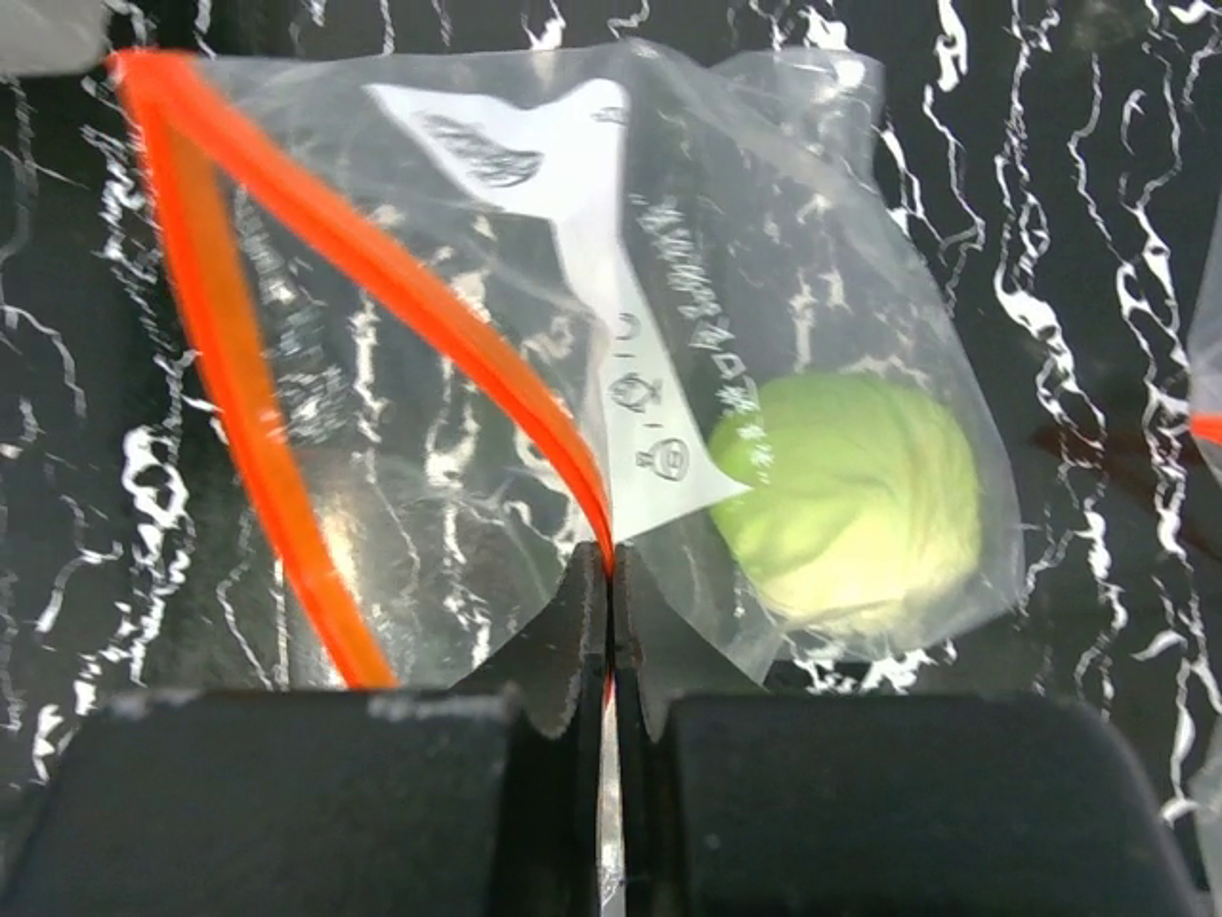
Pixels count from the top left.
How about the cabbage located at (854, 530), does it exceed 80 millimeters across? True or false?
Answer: True.
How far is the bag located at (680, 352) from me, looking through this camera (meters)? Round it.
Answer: 0.32
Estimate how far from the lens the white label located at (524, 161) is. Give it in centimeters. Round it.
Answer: 32
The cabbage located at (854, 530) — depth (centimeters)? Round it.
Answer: 31
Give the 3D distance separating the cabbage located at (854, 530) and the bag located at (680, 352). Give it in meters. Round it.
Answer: 0.11
